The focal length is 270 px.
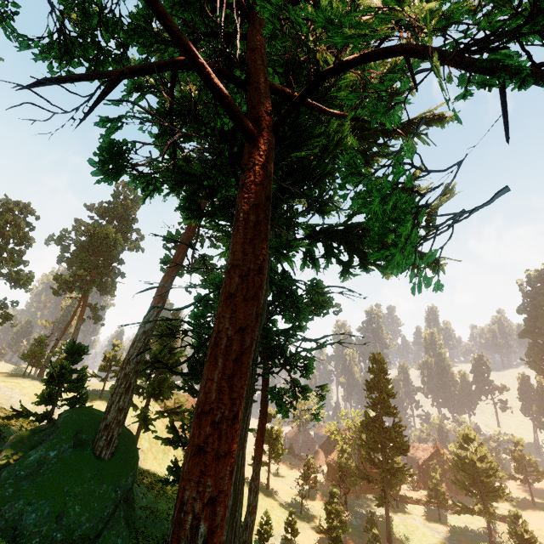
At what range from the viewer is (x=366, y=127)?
15586 millimetres

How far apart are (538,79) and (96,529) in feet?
79.5

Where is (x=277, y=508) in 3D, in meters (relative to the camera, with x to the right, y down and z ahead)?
(0.76, 32.77, 37.66)

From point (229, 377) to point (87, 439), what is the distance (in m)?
24.5

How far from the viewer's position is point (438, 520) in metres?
42.7

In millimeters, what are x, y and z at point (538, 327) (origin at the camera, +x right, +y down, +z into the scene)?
(74701, 15607, 76250)

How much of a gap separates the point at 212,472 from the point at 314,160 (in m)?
10.5

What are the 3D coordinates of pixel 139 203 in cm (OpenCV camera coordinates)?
(-3102, -1606, 6384)

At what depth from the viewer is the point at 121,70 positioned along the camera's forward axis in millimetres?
3840

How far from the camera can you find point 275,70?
679 cm

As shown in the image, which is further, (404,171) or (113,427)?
(113,427)

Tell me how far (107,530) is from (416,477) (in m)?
75.6

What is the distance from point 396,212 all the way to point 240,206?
1.76m

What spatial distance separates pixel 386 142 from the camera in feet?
51.9

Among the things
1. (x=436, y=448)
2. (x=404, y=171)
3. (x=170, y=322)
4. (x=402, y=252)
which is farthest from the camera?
(x=436, y=448)

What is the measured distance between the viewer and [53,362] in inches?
1610

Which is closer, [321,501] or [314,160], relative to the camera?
[314,160]

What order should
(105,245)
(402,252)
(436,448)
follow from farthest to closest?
1. (436,448)
2. (105,245)
3. (402,252)

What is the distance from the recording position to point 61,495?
1552 cm

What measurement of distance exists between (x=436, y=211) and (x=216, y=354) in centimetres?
1818

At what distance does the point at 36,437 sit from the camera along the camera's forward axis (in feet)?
62.6

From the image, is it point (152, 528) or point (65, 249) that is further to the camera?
point (65, 249)

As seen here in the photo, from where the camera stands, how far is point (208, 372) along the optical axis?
104 inches
